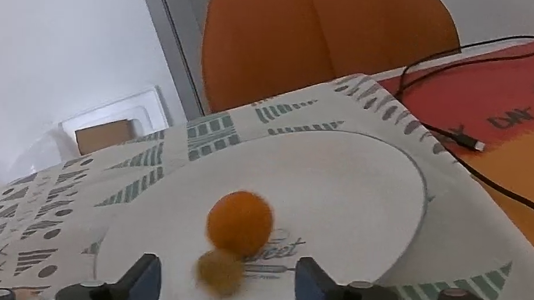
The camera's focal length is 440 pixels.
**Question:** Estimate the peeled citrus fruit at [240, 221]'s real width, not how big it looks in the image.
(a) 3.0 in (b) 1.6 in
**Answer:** b

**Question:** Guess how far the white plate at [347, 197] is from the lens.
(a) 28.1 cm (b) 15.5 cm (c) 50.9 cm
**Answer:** a

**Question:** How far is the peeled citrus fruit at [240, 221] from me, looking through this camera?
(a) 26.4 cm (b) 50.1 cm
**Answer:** a

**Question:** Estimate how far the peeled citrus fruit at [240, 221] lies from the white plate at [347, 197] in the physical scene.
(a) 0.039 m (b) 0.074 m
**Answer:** b

